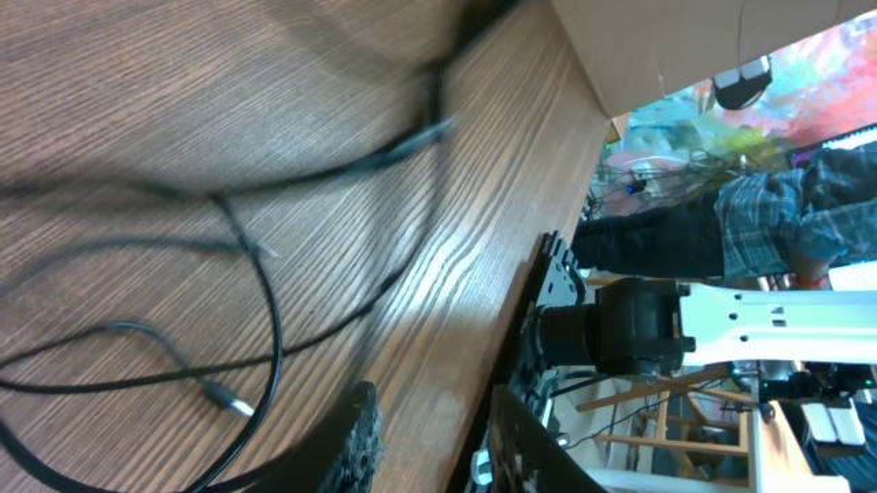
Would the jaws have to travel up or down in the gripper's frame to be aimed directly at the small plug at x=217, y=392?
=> down
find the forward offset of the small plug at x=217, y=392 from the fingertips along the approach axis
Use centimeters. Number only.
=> 12.5
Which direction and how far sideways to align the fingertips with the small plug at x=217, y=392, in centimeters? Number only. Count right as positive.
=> -13.0
